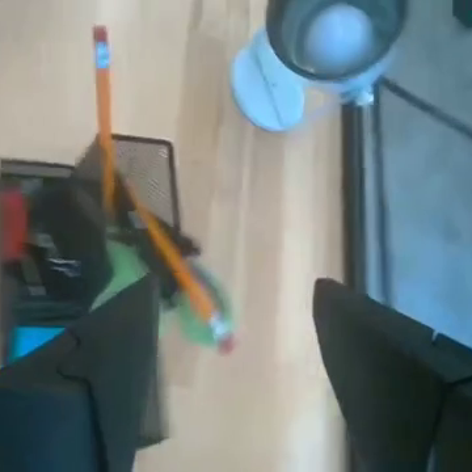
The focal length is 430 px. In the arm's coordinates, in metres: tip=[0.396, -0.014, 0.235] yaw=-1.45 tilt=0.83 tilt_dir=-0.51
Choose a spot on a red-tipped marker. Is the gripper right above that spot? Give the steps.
Red-tipped marker: pixel (13, 223)
Going straight down, the gripper lands at: (31, 341)
Offset right in the image ~ -0.026 m
Offset up in the image ~ 0.076 m
Image right, in the arm's axes = (cos(yaw), sin(yaw)) = (cos(-1.45), sin(-1.45)) = (0.121, -0.993)
Image up, in the arm's axes = (-sin(yaw), cos(yaw)) = (0.993, 0.121)
Move = offset right * image right + offset up * image up = -0.026 * (0.121, -0.993) + 0.076 * (0.993, 0.121) = (0.072, 0.035) m
Goal = tip + move = (0.396, -0.014) + (0.072, 0.035) = (0.468, 0.021) m
Length of the move = sqrt(0.072**2 + 0.035**2) = 0.080 m
Lined up (within 0.02 m)? 0.080 >= 0.02, so no
